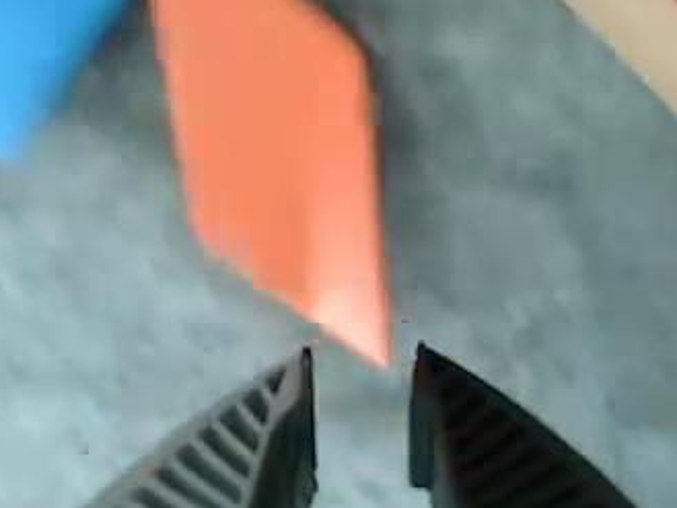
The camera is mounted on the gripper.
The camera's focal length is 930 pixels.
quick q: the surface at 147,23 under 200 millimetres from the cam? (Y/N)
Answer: Y
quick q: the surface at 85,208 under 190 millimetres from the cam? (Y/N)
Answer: Y
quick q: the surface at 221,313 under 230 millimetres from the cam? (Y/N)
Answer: Y
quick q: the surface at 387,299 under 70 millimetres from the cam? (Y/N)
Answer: N
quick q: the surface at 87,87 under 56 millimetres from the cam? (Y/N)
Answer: N
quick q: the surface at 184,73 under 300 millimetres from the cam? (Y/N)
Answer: Y
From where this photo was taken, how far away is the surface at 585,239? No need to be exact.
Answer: In camera coordinates, the surface at 585,239 has a depth of 137 millimetres.
